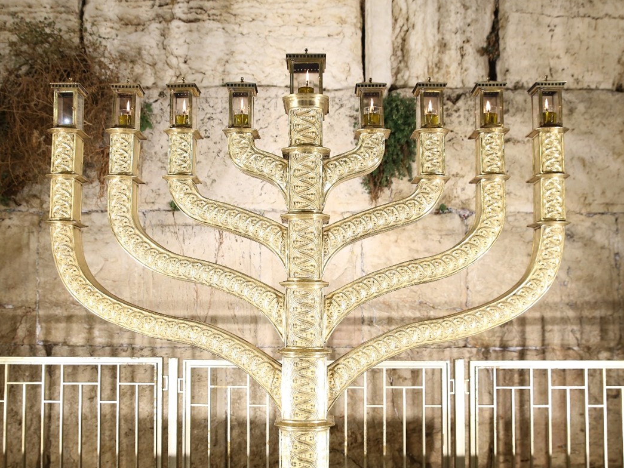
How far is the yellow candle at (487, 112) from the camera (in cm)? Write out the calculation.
Endpoints: (488, 100), (488, 126)
Physical size ~ 9.7 cm
Size in the image = 126 - 100 = 26 px
Focal length ~ 580 px
Depth = focal length * physical size / size in the image = 580 * 9.7 / 26 = 216.4 cm
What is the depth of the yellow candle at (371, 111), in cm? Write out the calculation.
Endpoints: (372, 99), (372, 127)
Physical size ~ 10.5 cm
Size in the image = 127 - 99 = 28 px
Depth = focal length * physical size / size in the image = 580 * 10.5 / 28 = 217.5 cm
